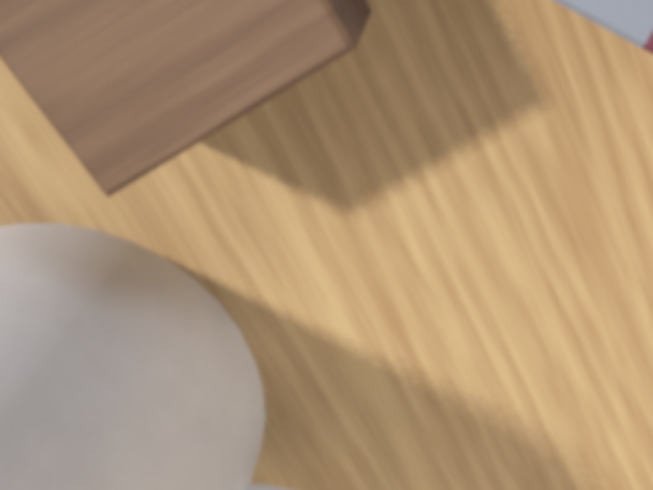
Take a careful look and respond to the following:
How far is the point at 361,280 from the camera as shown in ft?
0.65

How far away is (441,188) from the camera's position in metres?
0.19

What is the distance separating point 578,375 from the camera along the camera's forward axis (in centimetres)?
20.1

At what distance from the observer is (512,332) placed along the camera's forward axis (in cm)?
19.9

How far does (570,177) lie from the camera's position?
0.614 feet

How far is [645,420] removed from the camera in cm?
20.3

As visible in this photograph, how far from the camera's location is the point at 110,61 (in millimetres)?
146

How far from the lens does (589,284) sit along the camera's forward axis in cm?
19.4

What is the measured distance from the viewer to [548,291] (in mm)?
195
